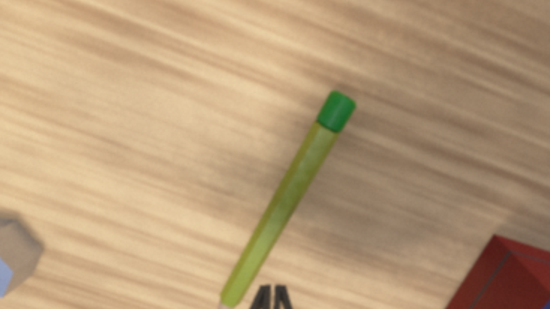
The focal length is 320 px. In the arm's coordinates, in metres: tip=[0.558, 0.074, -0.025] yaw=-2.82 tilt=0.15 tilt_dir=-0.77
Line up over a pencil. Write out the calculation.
Pencil: at (286, 198)
Spot straight below the gripper: (284, 232)
Gap right in the picture ≈ 0.002 m
Gap up in the picture ≈ 0.017 m
Picture right, in the arm's axes = (cos(yaw), sin(yaw)) = (cos(-2.82), sin(-2.82)) = (-0.949, -0.316)
Picture up, in the arm's axes = (-sin(yaw), cos(yaw)) = (0.316, -0.949)
Move = gap right × picture right + gap up × picture up = 0.002 × (-0.949, -0.316) + 0.017 × (0.316, -0.949) = (0.003, -0.017) m
Goal = tip + move = (0.558, 0.074) + (0.003, -0.017) = (0.561, 0.057) m
Distance to move = √(0.003² + (-0.017)²) = 0.017 m
Lined up to begin with (within 0.02 m)? 0.017 < 0.02, so yes
